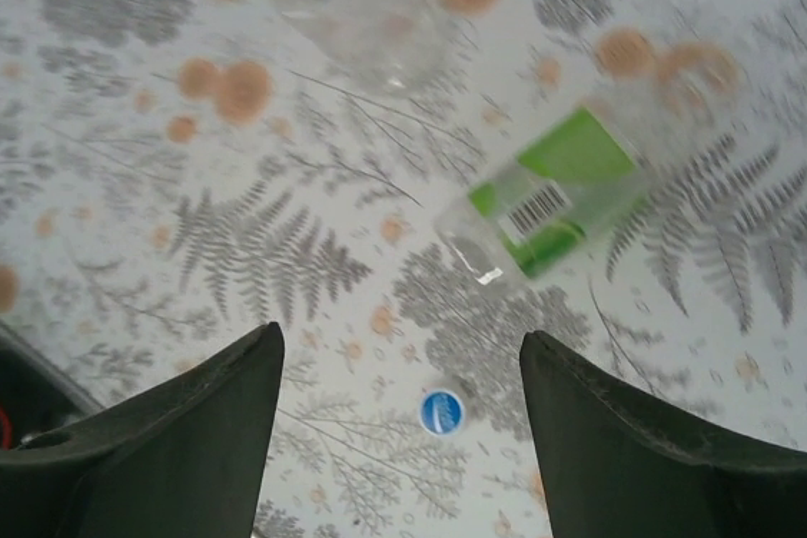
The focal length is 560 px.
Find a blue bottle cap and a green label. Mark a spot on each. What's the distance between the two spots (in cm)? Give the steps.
Blue bottle cap: pixel (441, 412), depth ≈ 32.3 cm
Green label: pixel (554, 203), depth ≈ 27.1 cm
Difference in the image plane ≈ 12.5 cm
Depth difference = 32.3 - 27.1 = 5.2 cm
Distance = √(difference in the image plane² + depth difference²) = √(12.5² + 5.2²) = 13.5 cm
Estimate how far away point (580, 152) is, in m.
0.270
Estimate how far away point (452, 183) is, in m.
0.347
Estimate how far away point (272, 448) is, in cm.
37.2
